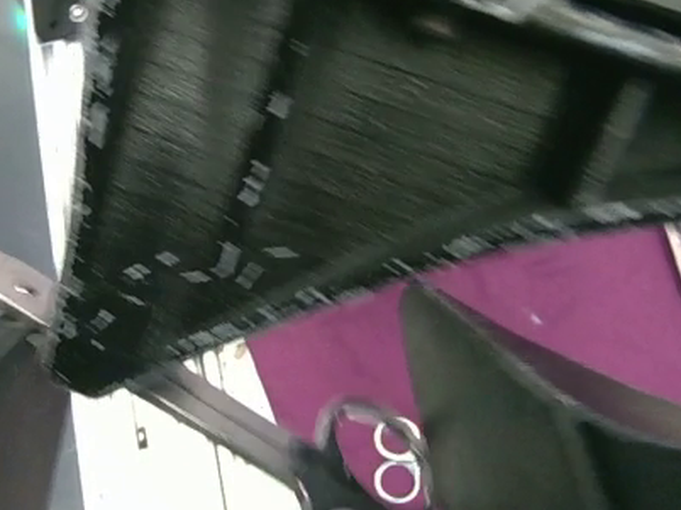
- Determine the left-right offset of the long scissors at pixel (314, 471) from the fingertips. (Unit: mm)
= right by 13
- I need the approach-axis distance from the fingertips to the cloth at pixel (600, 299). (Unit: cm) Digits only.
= 15.5
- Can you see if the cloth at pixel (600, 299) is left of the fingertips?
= no
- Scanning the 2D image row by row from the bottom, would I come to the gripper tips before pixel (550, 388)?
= no
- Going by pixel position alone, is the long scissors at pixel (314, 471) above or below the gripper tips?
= below
